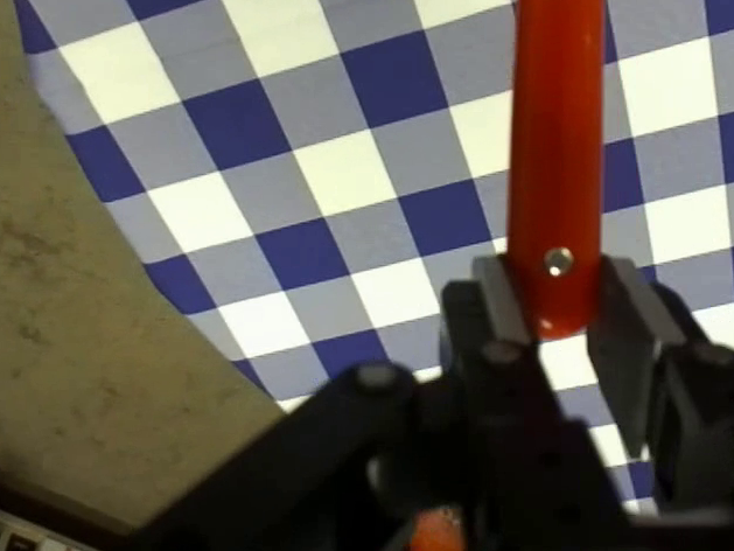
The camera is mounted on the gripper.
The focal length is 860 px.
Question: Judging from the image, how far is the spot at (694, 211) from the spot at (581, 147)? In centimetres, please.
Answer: Around 33.3 cm

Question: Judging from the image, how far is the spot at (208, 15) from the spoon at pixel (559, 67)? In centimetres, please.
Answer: Around 28.3 cm

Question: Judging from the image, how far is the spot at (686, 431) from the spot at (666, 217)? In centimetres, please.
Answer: Around 35.5 cm

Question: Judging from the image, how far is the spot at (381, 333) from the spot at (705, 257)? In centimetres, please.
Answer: Around 19.0 cm

